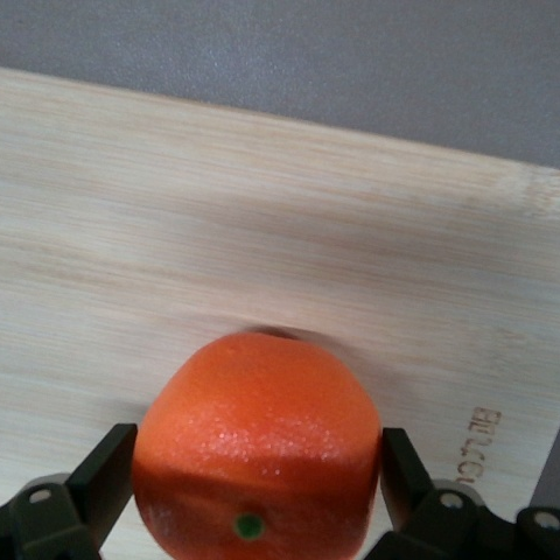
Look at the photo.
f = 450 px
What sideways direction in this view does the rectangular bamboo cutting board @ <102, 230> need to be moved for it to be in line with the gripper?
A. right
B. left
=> A
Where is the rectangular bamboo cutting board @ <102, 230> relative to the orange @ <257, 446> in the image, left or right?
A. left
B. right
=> A
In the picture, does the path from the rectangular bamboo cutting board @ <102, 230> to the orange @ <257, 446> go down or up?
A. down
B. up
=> A
